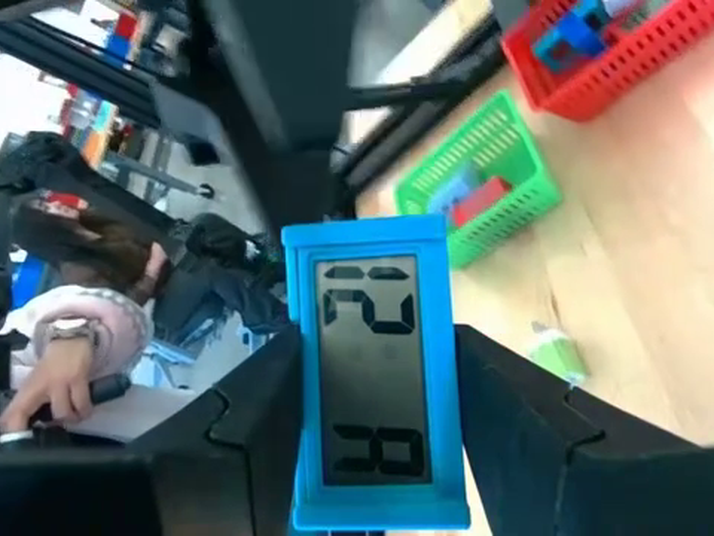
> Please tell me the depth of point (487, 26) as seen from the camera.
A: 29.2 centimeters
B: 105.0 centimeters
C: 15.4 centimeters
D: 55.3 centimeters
D
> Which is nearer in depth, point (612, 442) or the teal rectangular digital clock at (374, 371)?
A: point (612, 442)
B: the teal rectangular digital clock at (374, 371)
A
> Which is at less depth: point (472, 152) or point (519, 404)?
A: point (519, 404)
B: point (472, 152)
A
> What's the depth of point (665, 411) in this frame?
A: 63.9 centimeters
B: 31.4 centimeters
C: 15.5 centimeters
B
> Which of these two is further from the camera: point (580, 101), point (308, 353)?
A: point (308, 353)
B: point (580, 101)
B
